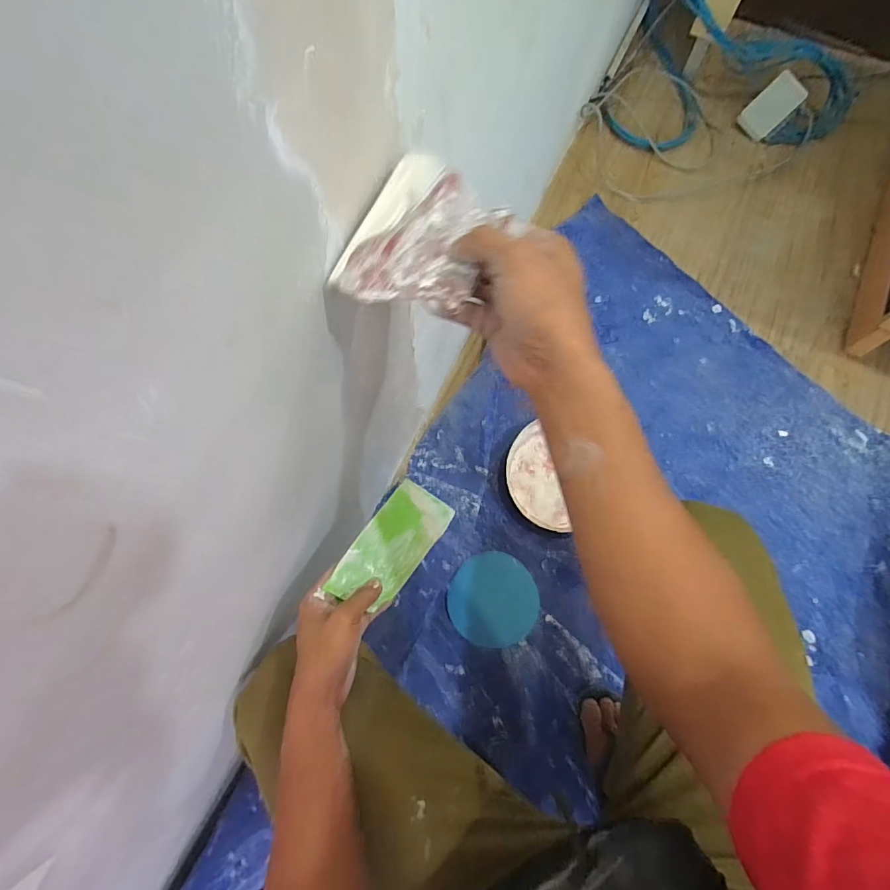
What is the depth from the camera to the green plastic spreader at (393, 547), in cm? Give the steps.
Edges: (424, 488), (339, 600)
Physical size across the view ≈ 16.3 cm
Size in pixels = √((424 − 339)² + (600 − 488)²) = 141 px
Focal length ≈ 470 px
Depth = focal length × physical size ÷ size in pixels = 470 × 16.3 ÷ 141 = 54.3 cm
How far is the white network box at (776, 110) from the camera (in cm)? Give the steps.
Edges: (744, 134), (798, 79)
Physical size across the view ≈ 17.8 cm
Size in pixels = √((798 − 744)² + (134 − 79)²) = 77 px
Depth = focal length × physical size ÷ size in pixels = 470 × 17.8 ÷ 77 = 108.6 cm
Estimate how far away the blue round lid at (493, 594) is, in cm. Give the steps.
Edges: (493, 551), (493, 649)
Physical size across the view ≈ 16.5 cm
Size in pixels = 649 − 551 = 98 px
Depth = focal length × physical size ÷ size in pixels = 470 × 16.5 ÷ 98 = 79.1 cm
